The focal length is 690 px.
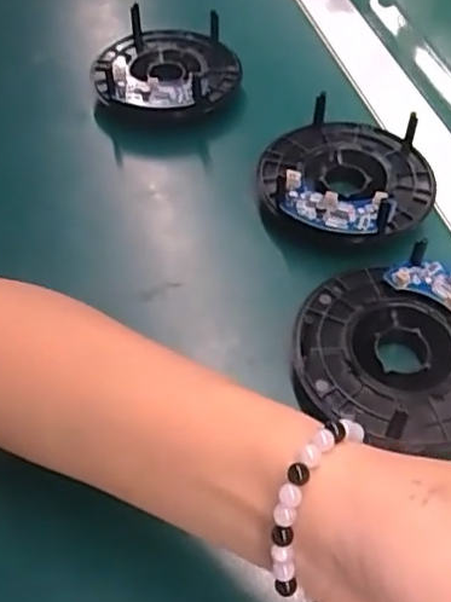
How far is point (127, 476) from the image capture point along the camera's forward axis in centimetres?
22.7

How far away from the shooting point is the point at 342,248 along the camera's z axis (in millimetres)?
378

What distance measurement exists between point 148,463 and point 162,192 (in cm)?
23.7

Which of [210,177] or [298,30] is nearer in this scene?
[210,177]

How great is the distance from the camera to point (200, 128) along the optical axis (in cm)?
44.9

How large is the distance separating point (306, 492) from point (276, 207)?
0.23 m

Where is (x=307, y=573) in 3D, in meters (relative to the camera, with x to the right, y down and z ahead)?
(0.021, 0.071, 0.183)

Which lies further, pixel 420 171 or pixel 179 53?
pixel 179 53

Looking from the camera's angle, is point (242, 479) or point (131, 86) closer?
point (242, 479)

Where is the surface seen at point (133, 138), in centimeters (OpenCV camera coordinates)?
(-6.2, -11.1, 46.1)

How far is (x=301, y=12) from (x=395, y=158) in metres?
0.21

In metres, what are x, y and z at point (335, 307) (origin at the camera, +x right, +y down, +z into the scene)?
(0.055, 0.003, 0.345)

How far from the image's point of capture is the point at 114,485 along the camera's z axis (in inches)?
9.51

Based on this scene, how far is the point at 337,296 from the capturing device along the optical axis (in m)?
0.35

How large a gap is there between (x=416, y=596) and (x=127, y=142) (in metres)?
0.37

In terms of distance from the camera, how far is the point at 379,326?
1.118ft

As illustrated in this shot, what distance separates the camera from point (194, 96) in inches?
17.11

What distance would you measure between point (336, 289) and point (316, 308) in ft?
0.05

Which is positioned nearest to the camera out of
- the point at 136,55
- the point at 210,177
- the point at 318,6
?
the point at 210,177

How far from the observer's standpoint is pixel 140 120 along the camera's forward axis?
0.45 m

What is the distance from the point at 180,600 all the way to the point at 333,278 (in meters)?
0.17

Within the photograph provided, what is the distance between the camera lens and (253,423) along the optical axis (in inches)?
7.82

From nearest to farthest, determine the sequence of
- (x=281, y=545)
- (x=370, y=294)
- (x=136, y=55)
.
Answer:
1. (x=281, y=545)
2. (x=370, y=294)
3. (x=136, y=55)
